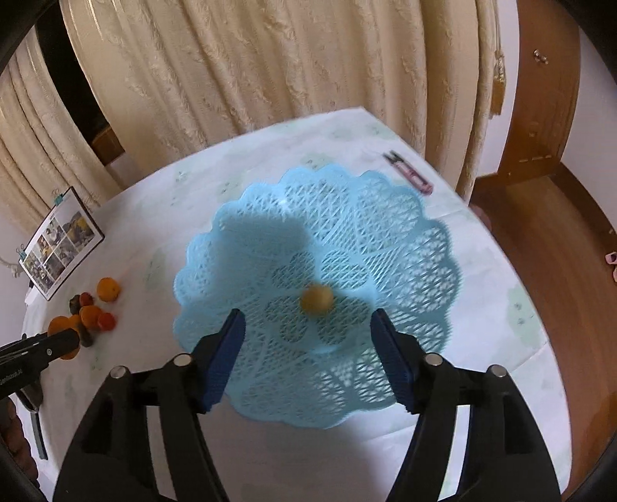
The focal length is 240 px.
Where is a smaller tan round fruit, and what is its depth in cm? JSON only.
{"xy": [318, 297], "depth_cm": 18.0}
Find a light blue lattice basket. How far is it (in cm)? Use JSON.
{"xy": [361, 236], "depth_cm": 21.9}
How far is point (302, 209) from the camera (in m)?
0.237
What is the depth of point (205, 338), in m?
0.088
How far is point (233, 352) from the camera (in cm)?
9.6
